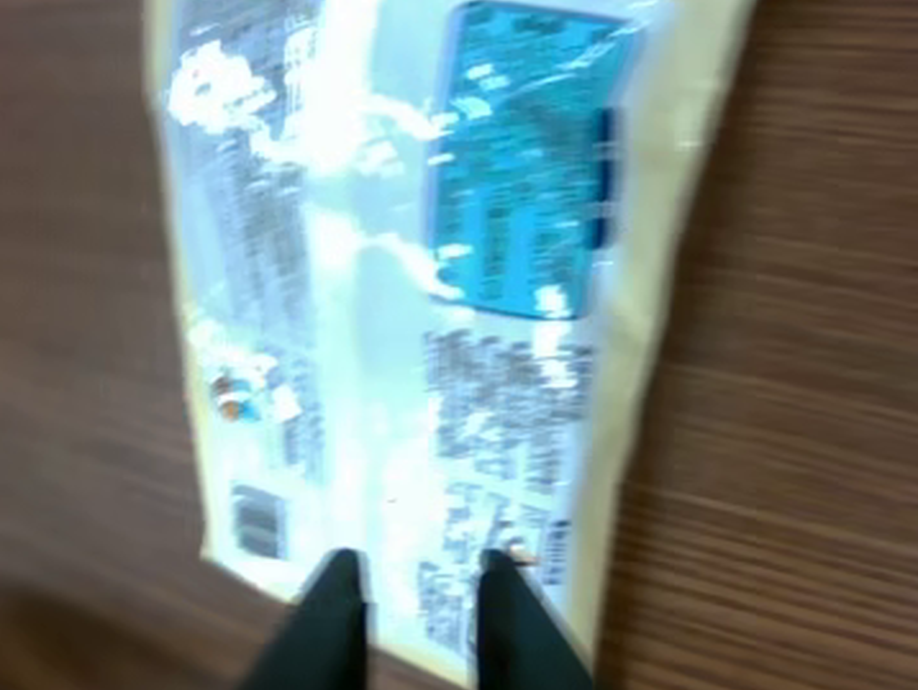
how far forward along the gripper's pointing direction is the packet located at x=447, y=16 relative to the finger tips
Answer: 0.09 metres
